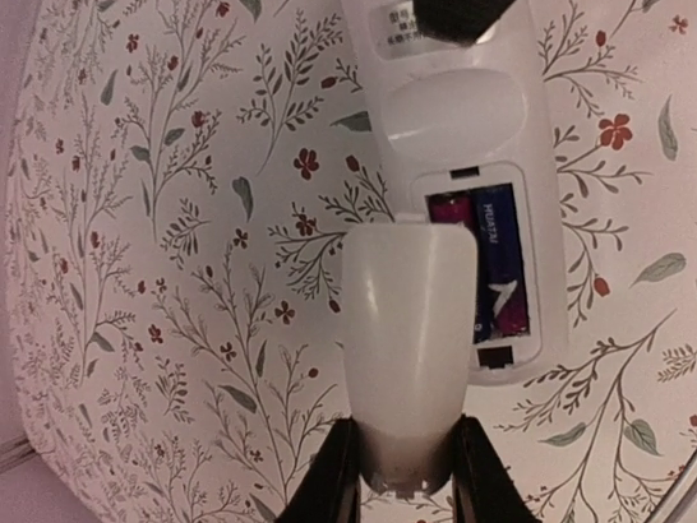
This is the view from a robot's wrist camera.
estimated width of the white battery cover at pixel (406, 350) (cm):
2.6
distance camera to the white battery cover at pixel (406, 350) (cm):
8.2
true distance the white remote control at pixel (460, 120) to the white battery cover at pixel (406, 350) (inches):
2.0
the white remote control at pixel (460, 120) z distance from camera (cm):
9.6
